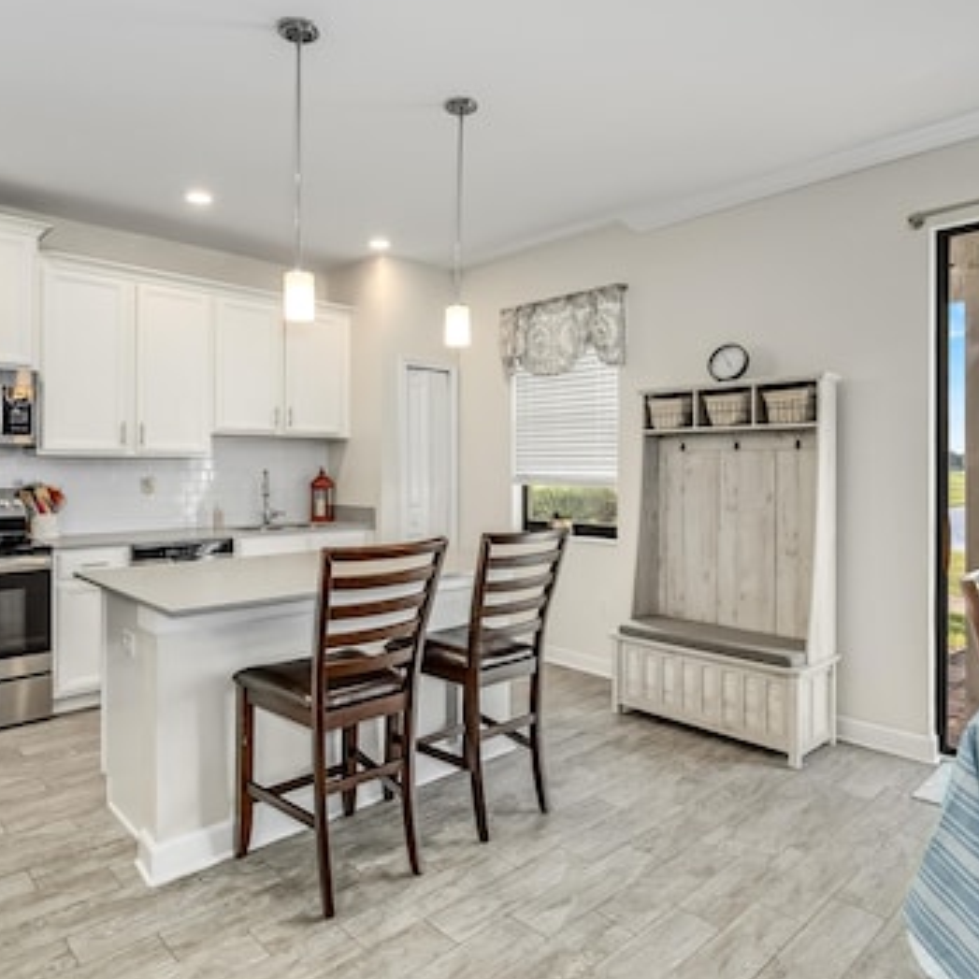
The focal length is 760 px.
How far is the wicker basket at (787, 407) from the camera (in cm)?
361.7
